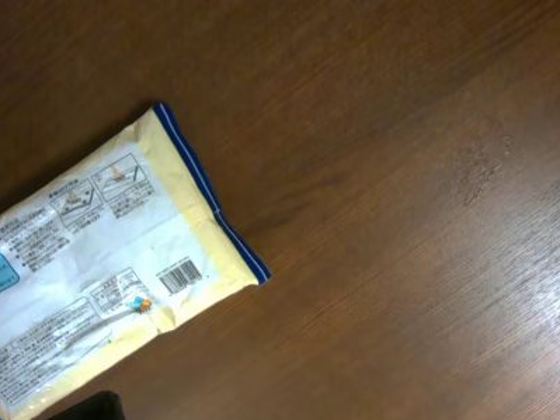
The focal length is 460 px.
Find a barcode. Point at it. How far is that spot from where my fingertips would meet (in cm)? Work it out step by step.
Where the fingertips would meet: at (341, 418), depth: about 9.5 cm
Barcode: at (176, 278), depth: about 31.0 cm
Forward = object depth - fingertip depth = 31.0 - 9.5 = 21.5 cm
Right of the fingertips: about -11.3 cm
Down from the fingertips: about -1.6 cm
Straight-line distance = sqrt(forward^2 + right^2 + down^2) = sqrt(21.5^2 + (-11.3)^2 + (-1.6)^2) = 24.3 cm
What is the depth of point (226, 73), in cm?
31.3
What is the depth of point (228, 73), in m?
0.31
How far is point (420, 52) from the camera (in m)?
0.32
